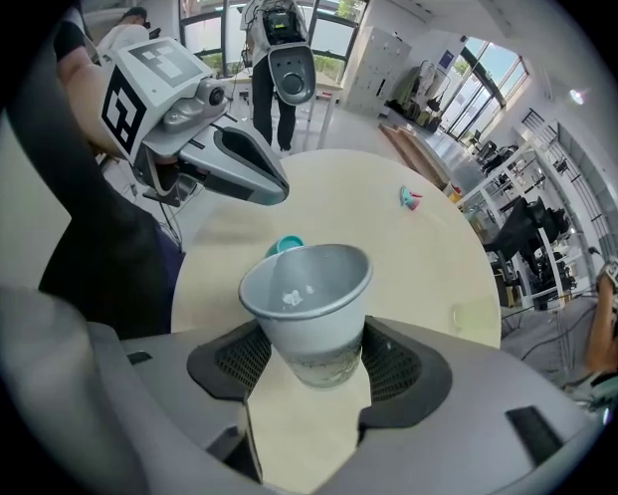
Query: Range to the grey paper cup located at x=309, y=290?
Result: 10.1 cm
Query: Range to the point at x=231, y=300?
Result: 22.3 cm
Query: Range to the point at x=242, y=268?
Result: 24.7 cm
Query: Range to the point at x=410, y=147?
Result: 202.2 cm
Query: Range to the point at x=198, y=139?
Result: 9.6 cm
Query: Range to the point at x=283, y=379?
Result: 18.6 cm
